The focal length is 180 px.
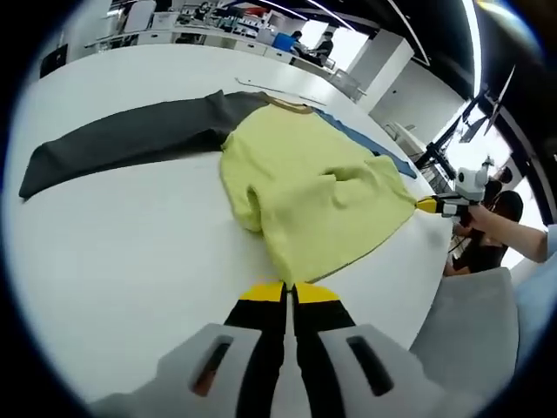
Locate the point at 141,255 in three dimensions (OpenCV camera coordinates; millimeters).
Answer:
(-102, 36, 94)

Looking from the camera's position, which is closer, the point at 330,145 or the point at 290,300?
the point at 290,300

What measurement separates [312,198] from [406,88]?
5.53 metres

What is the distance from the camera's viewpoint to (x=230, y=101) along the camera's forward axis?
0.26 m

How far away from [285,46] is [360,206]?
2612mm

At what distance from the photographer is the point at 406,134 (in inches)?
70.21

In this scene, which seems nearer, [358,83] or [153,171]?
[153,171]

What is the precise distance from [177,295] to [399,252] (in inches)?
10.55

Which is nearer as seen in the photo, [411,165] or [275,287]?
[275,287]

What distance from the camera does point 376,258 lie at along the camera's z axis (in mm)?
194

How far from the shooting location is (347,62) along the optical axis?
378.0 centimetres

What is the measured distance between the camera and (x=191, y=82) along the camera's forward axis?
0.873ft

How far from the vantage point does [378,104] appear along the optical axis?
4203mm

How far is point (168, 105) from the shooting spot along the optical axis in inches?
7.59

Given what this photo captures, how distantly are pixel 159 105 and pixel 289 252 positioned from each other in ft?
0.85

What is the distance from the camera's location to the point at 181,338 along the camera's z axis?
7.7 cm

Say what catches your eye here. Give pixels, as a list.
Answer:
- white round table (113, 261)
- dark grey sleeve (122, 139)

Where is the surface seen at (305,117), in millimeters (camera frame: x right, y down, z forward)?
(37, -175, 340)
